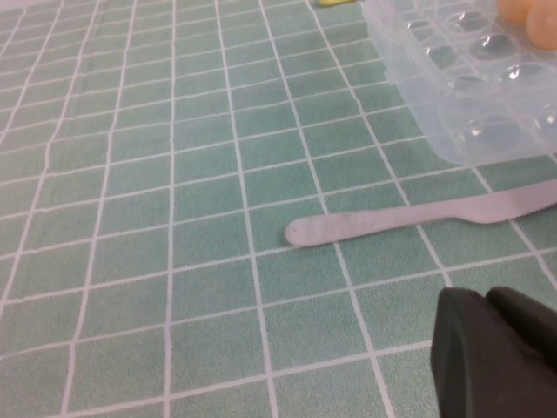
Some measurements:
Question: Which one is farther, camera-wise: the spot at (x=117, y=303) or the spot at (x=357, y=101)?
Answer: the spot at (x=357, y=101)

Question: Locate the egg box with one point.
Answer: (x=487, y=131)

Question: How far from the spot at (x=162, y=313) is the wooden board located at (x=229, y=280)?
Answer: not visible

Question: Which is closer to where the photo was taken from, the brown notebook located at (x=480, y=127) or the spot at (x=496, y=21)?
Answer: can't see any brown notebook

Question: how far the spot at (x=115, y=387) from the spot at (x=370, y=93)
Answer: around 283 mm

